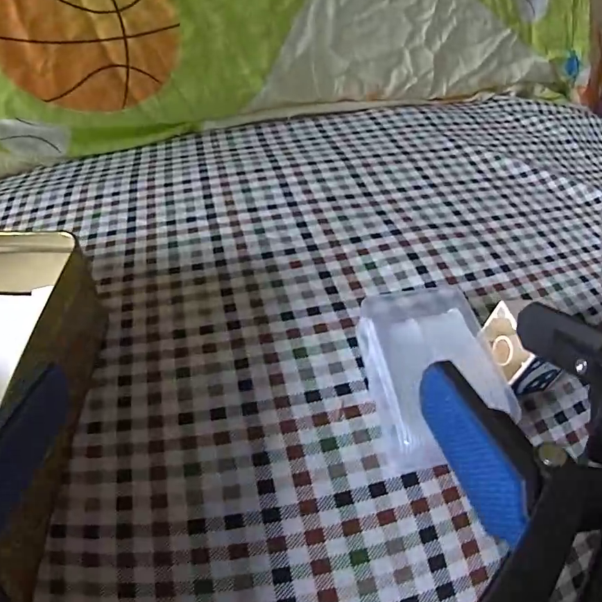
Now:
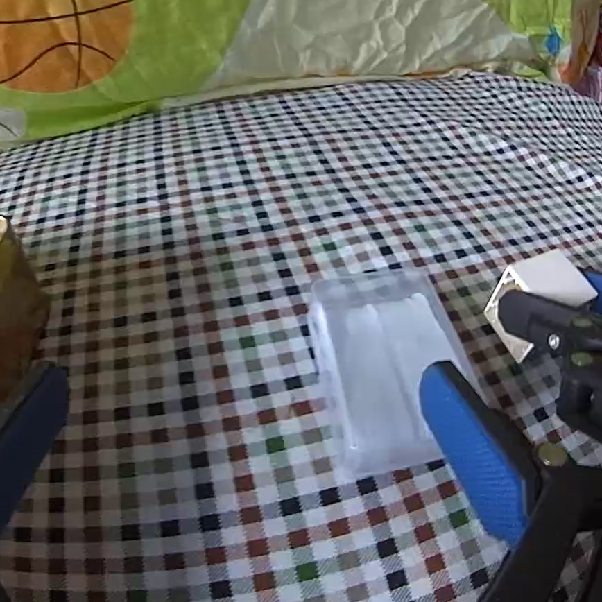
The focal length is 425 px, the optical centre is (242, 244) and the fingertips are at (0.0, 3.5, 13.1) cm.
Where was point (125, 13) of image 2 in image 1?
[172, 37]
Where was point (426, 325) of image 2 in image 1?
[464, 338]
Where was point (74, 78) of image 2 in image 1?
[121, 99]
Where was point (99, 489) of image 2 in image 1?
[166, 487]
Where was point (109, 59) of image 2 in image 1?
[156, 82]
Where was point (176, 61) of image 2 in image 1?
[220, 85]
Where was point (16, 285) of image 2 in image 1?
[83, 298]
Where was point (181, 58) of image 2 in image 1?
[224, 82]
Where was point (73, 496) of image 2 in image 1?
[141, 495]
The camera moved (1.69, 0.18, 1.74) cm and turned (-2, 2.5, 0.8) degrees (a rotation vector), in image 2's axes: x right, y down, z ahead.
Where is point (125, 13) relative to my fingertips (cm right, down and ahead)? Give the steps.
In image 1: (172, 37)
Lens distortion: too large to triangulate
Depth by eye ≈ 27.7 cm
Right of the camera ≈ -8.8 cm
Down from the camera ≈ -17.4 cm
Offset = (right, down, depth) − fingertips = (-8.8, -17.4, 27.7) − (0.0, 3.5, 13.1) = (-8.8, -20.9, 14.6) cm
Is that point where the fingertips would close? no
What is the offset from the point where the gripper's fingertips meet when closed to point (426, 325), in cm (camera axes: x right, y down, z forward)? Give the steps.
In image 1: (464, 338)
Lens distortion: too large to triangulate
Depth by eye ≈ 15.1 cm
Right of the camera ≈ 7.1 cm
Down from the camera ≈ 3.2 cm
Offset = (right, down, depth) − fingertips = (7.1, 3.2, 15.1) − (0.0, 3.5, 13.1) = (7.1, -0.3, 2.0) cm
Is that point where the fingertips would close? no
